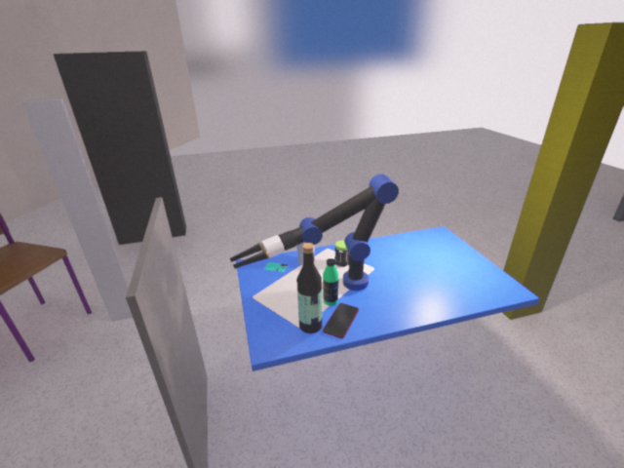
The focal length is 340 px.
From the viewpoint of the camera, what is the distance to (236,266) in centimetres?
114.9

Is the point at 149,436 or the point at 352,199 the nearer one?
the point at 352,199

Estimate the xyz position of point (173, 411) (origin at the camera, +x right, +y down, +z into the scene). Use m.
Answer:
(-0.393, 0.503, 0.974)

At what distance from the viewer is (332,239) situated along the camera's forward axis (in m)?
2.91

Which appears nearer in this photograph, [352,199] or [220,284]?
[352,199]

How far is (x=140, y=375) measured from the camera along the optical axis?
174.8cm

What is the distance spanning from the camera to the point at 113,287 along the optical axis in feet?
6.54

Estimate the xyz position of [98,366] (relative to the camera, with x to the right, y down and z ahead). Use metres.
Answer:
(-1.118, 0.694, 1.808)

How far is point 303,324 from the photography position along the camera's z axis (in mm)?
1073

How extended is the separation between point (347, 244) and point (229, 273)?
1.51 metres

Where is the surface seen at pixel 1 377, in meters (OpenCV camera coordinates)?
(-1.584, 0.734, 1.757)

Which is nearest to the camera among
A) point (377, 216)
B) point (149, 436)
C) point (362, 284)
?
point (377, 216)

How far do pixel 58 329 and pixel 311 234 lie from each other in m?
1.81

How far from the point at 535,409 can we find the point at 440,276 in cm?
82.9

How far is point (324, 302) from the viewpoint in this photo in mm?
1205

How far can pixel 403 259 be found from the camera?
144.1 cm

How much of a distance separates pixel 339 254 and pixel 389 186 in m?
0.39

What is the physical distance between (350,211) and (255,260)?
0.36 m

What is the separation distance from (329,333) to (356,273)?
0.26 metres

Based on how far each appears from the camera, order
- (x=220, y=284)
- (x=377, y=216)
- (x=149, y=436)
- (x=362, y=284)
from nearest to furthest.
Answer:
(x=377, y=216)
(x=362, y=284)
(x=149, y=436)
(x=220, y=284)

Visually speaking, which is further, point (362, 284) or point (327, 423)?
point (327, 423)

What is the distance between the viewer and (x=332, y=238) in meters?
2.92

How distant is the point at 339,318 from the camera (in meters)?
1.13
